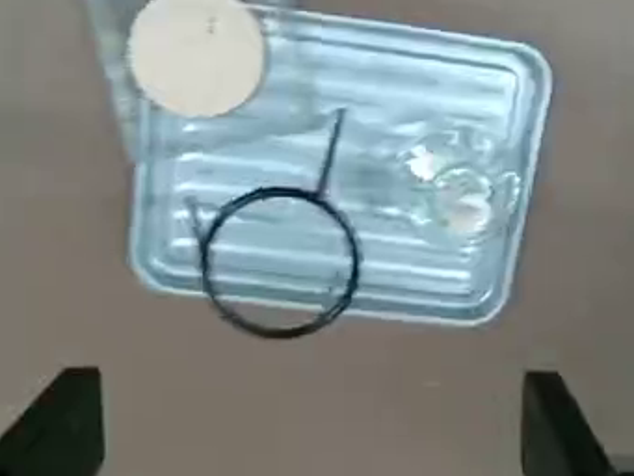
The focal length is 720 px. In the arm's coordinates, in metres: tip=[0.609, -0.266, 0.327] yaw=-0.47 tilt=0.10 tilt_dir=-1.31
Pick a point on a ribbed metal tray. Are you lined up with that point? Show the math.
Ribbed metal tray: pixel (491, 92)
Spot straight below the gripper: (317, 126)
Offset right in the picture ≈ 0.115 m
Offset up in the picture ≈ 0.023 m
Picture right, in the arm's axes = (cos(yaw), sin(yaw)) = (cos(-0.47), sin(-0.47)) = (0.892, -0.453)
Picture up, in the arm's axes = (-sin(yaw), cos(yaw)) = (0.453, 0.892)
Move = offset right * picture right + offset up * picture up = 0.115 * (0.892, -0.453) + 0.023 * (0.453, 0.892) = (0.113, -0.032) m
New position = tip + move = (0.609, -0.266) + (0.113, -0.032) = (0.722, -0.298) m
Distance to move = sqrt(0.113^2 + (-0.032)^2) = 0.117 m
Lined up (within 0.02 m)? 0.117 >= 0.02, so no
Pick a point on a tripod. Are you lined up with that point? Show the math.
Tripod: pixel (277, 259)
Spot straight below the gripper: (317, 126)
Offset right in the picture ≈ -0.028 m
Offset up in the picture ≈ -0.092 m
Picture right, in the arm's axes = (cos(yaw), sin(yaw)) = (cos(-0.47), sin(-0.47)) = (0.892, -0.453)
Picture up, in the arm's axes = (-sin(yaw), cos(yaw)) = (0.453, 0.892)
Move = offset right * picture right + offset up * picture up = -0.028 * (0.892, -0.453) + (-0.092) * (0.453, 0.892) = (-0.067, -0.069) m
New position = tip + move = (0.609, -0.266) + (-0.067, -0.069) = (0.542, -0.335) m
Distance to move = sqrt((-0.067)^2 + (-0.069)^2) = 0.096 m
Lined up (within 0.02 m)? 0.096 >= 0.02, so no
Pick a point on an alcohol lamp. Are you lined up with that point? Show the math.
Alcohol lamp: pixel (449, 181)
Spot straight below the gripper: (317, 126)
Offset right in the picture ≈ 0.088 m
Offset up in the picture ≈ -0.038 m
Picture right, in the arm's axes = (cos(yaw), sin(yaw)) = (cos(-0.47), sin(-0.47)) = (0.892, -0.453)
Picture up, in the arm's axes = (-sin(yaw), cos(yaw)) = (0.453, 0.892)
Move = offset right * picture right + offset up * picture up = 0.088 * (0.892, -0.453) + (-0.038) * (0.453, 0.892) = (0.061, -0.074) m
New position = tip + move = (0.609, -0.266) + (0.061, -0.074) = (0.670, -0.340) m
Distance to move = sqrt(0.061^2 + (-0.074)^2) = 0.096 m
Lined up (within 0.02 m)? 0.096 >= 0.02, so no
